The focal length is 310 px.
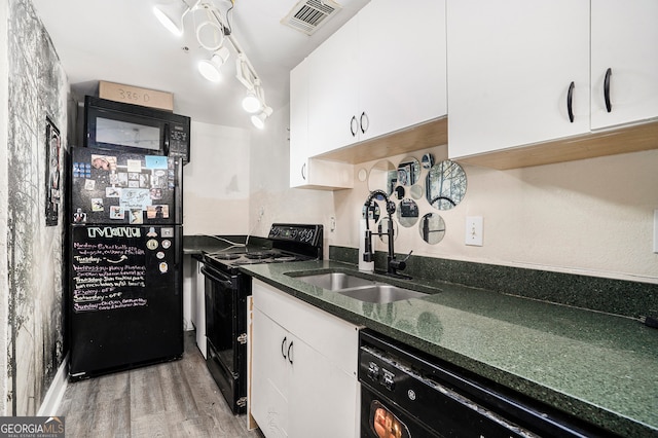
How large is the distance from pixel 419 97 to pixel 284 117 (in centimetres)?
198

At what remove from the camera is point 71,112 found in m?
2.68

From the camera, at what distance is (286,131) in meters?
2.92

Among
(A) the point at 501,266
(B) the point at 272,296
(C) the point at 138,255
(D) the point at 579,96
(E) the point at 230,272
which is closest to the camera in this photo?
(D) the point at 579,96

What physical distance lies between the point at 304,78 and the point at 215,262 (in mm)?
1402

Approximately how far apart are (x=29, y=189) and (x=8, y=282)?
0.49m

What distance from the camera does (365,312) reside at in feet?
3.25

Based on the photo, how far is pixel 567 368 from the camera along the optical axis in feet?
2.02

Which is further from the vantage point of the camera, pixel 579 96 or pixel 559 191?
pixel 559 191

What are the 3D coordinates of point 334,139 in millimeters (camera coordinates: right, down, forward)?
(30, -421, 1654)

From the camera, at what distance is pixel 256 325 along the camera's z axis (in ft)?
5.82

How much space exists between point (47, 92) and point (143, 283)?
4.67ft

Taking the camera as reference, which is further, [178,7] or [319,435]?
[178,7]

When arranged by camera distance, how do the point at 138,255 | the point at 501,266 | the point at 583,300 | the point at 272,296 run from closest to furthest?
the point at 583,300 → the point at 501,266 → the point at 272,296 → the point at 138,255

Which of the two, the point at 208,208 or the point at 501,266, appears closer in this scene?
the point at 501,266

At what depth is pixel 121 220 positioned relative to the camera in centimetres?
241

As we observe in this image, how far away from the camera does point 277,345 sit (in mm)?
1538

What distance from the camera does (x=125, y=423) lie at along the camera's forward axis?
1.86 meters

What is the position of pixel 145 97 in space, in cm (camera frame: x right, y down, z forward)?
(-153, -102, 262)

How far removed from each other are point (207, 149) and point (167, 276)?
1.56m

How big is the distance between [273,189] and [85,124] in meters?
1.57

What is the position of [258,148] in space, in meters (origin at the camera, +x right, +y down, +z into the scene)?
(-0.79, -0.79, 3.49)

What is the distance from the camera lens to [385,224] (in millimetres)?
1838
